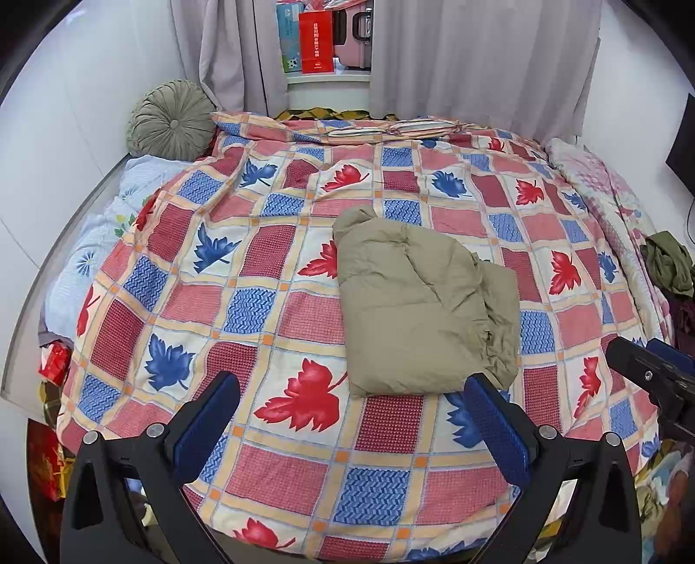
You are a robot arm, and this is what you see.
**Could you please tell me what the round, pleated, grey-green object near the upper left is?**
It appears to be a round cushion with a button-like centre.

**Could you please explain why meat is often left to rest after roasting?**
Resting lets the juices settle back through the meat, so it stays moist when sliced.

**What's the range from the camera to the leaf-patterned quilt at (269, 304)? Reply in plain English.**
Estimated at 0.496 metres.

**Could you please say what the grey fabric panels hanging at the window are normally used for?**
Blocking light and giving privacy

**Pixel (373, 174) — depth? Reply in plain English.**
Looks like 0.691 metres.

**Kindly provide the distance between the leaf-patterned quilt at (269, 304) and pixel (162, 372). Reply in plain English.**
My estimate is 0.265 metres.

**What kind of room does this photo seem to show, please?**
It seems to be a bedroom.

